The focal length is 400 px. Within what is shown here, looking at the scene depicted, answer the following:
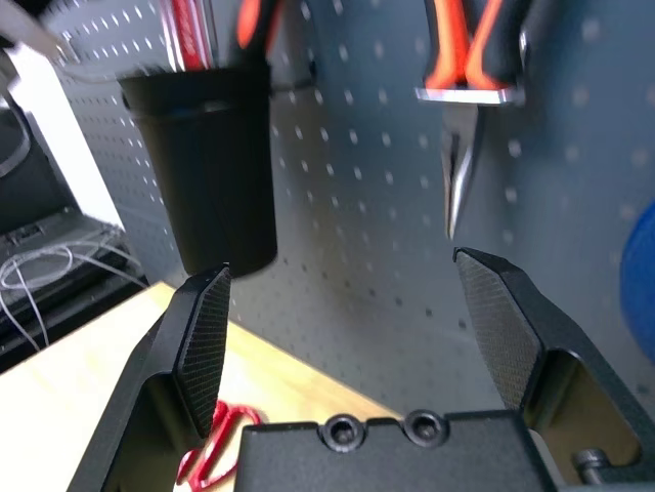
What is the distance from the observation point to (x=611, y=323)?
215 mm

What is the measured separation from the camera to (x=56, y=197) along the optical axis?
3.685ft

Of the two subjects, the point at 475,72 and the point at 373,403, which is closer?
the point at 475,72

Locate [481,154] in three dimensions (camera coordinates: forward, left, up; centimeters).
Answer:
(21.9, -8.7, 5.0)

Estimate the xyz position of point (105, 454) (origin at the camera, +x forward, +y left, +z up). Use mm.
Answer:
(66, 36, -34)

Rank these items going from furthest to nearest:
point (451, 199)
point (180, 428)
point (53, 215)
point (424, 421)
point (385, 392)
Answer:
point (53, 215) > point (385, 392) > point (451, 199) > point (180, 428) > point (424, 421)

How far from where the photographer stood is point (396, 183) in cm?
26.4

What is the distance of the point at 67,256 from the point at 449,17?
86.0 centimetres

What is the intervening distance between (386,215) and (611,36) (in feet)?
0.501

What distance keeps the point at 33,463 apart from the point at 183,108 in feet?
1.316

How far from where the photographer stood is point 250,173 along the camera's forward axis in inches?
9.36

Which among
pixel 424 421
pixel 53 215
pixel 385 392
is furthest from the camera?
pixel 53 215

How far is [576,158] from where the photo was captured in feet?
0.628

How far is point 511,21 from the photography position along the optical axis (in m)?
0.164

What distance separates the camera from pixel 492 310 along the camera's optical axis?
0.330 feet

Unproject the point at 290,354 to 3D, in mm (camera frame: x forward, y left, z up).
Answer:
(470, 38, -125)

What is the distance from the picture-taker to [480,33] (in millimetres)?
172

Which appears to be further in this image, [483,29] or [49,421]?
[49,421]

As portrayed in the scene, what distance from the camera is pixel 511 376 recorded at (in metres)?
0.090

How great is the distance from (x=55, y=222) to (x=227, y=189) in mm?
1044

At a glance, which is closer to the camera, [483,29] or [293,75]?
[483,29]

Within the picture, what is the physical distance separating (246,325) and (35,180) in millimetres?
928

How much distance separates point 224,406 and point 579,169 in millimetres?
371
